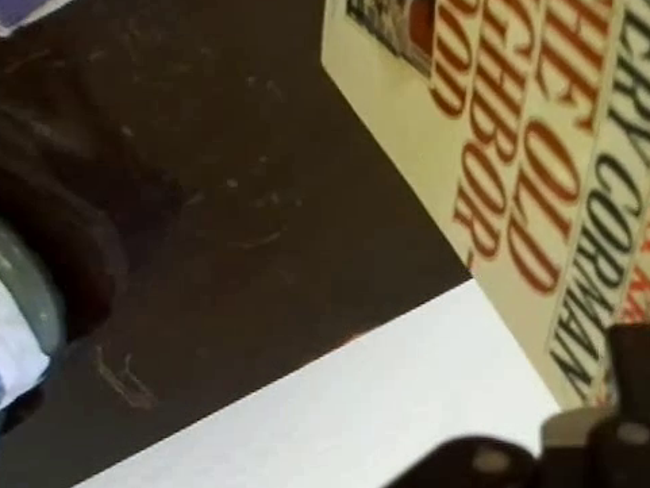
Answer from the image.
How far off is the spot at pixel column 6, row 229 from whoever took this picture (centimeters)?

About 43.9 centimeters from the camera.

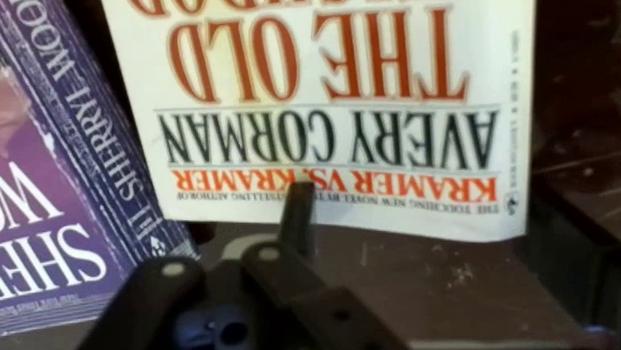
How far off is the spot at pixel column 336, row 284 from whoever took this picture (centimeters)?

About 20.2 centimeters from the camera.

